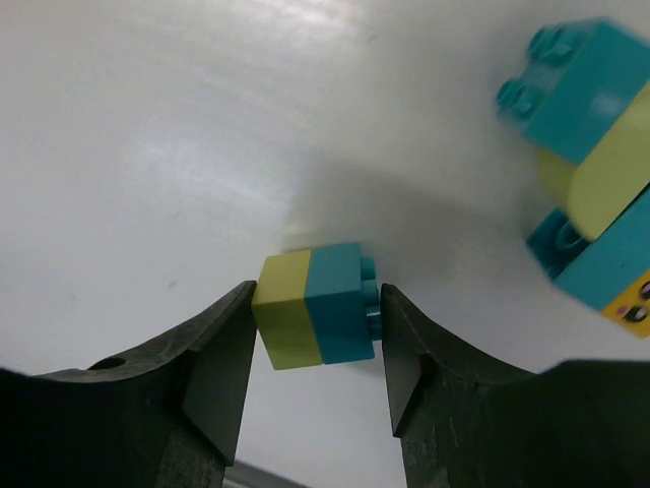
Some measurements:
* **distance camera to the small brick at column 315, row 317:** 134 millimeters
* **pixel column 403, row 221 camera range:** 158 millimeters
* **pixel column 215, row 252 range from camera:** 177 millimeters
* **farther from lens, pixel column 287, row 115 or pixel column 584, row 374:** Pixel column 287, row 115
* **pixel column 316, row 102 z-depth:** 143 millimeters
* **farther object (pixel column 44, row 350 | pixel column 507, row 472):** Pixel column 44, row 350
